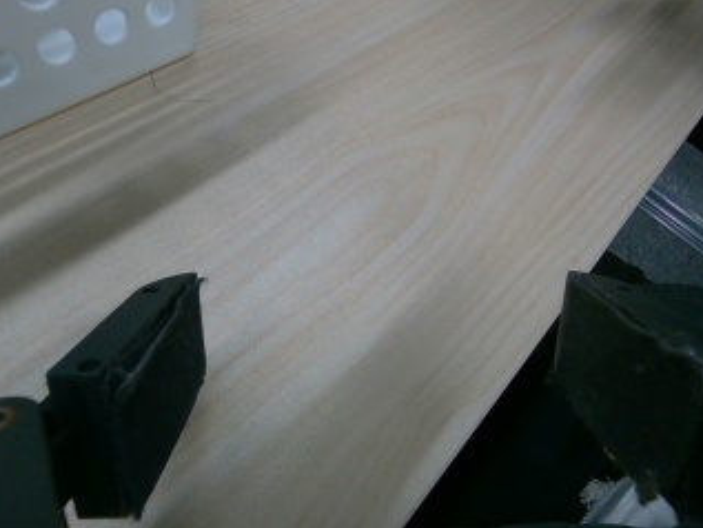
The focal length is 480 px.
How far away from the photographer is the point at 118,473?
0.207 feet

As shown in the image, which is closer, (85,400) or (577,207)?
(85,400)

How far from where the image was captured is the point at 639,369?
0.07 m

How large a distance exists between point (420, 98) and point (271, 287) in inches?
3.65

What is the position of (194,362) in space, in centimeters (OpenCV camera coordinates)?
(-2.9, 1.8, 8.9)

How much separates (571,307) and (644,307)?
0.045 feet

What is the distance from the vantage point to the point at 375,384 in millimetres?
119

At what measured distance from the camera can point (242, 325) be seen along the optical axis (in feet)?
0.39

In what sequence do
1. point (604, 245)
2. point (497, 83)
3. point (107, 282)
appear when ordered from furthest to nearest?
point (497, 83)
point (604, 245)
point (107, 282)

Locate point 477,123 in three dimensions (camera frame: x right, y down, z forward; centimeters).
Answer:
(4.5, -5.1, 17.3)

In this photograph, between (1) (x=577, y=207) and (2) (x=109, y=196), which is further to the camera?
(1) (x=577, y=207)

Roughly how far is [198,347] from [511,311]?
88mm

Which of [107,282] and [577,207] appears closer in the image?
[107,282]

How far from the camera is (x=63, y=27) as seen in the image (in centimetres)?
11.6

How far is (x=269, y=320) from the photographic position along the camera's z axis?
12.0 cm

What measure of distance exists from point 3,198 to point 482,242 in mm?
131

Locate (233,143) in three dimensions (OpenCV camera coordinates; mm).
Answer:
(-35, -36, 144)

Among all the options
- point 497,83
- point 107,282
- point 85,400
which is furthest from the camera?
point 497,83

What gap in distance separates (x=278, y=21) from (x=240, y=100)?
4.4cm

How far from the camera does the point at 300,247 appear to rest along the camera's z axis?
13.3 cm

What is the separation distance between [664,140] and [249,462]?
0.641 feet

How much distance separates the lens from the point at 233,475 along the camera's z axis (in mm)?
102

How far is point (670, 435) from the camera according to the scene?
65mm
